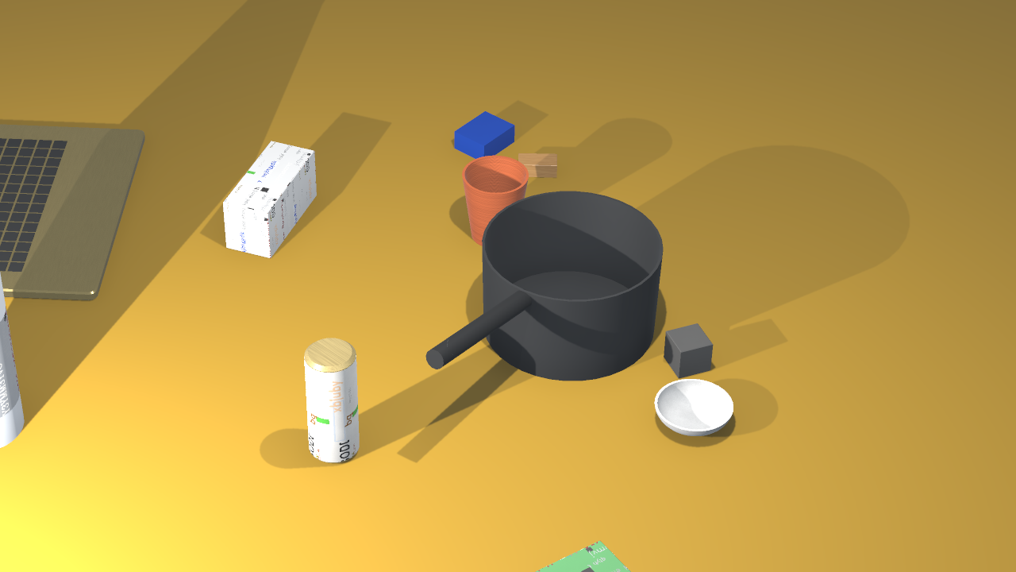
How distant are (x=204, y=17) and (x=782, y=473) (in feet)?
3.71

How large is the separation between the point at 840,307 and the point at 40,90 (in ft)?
3.54

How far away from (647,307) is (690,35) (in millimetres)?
686

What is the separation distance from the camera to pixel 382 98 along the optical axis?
281.4cm

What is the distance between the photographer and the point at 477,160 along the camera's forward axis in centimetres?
255.7

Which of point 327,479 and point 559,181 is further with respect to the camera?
point 559,181

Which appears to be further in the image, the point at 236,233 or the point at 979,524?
the point at 236,233

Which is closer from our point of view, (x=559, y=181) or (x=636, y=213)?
(x=636, y=213)

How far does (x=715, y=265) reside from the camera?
2.55 m

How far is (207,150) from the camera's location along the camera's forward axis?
2715 millimetres

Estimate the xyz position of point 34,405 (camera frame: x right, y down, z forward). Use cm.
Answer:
(-51.1, 12.9, 233.7)

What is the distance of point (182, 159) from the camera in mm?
2699

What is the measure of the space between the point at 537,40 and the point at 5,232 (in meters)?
0.78

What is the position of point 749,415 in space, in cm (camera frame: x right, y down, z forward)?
(26.2, 14.0, 234.5)

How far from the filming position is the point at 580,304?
2313 mm

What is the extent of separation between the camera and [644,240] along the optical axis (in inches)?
96.18

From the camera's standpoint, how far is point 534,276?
8.274 feet
